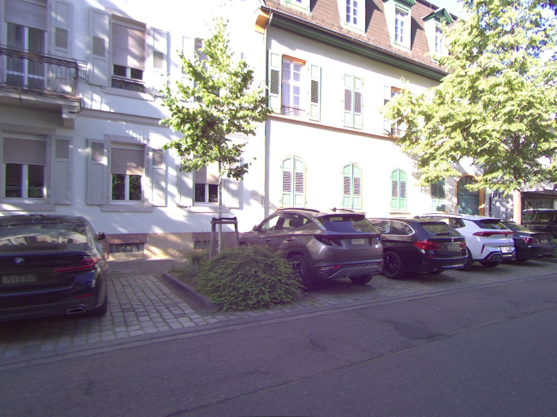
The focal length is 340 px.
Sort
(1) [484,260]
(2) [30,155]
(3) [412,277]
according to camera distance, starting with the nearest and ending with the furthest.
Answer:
(3) [412,277]
(2) [30,155]
(1) [484,260]

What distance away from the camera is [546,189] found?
74.6 feet

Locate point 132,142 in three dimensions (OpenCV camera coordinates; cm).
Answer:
(-470, -205, 1107)

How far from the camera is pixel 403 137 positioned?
15546 mm

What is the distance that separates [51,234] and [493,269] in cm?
1046

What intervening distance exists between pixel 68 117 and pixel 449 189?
18629 millimetres

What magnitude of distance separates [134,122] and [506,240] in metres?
11.7

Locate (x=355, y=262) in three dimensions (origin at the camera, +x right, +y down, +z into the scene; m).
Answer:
(1.48, 1.01, 6.57)

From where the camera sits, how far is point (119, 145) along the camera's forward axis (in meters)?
10.9

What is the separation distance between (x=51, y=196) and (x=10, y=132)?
197 cm

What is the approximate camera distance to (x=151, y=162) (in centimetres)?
1125

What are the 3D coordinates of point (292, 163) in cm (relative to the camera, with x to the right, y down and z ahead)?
(57, -177, 1411)

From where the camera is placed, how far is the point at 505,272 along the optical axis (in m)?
9.19

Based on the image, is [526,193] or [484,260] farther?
[526,193]

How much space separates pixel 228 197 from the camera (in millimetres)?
12568

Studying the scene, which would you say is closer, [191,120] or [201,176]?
[191,120]

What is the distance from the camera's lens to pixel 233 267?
5.95m

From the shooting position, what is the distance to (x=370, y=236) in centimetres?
674

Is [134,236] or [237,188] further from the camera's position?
[237,188]

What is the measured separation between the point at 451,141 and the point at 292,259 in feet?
32.6

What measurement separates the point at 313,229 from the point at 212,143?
8.26ft

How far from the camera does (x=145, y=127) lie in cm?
1115

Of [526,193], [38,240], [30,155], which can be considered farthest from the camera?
[526,193]
